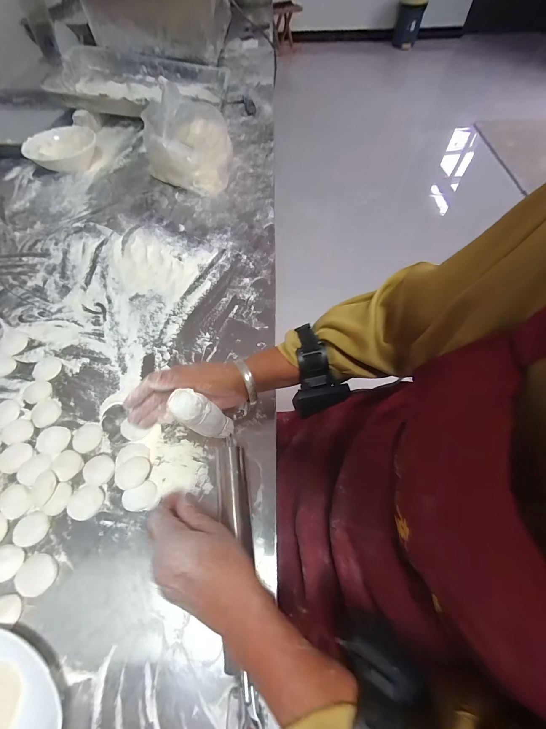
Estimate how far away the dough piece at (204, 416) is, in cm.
32.8
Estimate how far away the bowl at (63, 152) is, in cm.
75.6
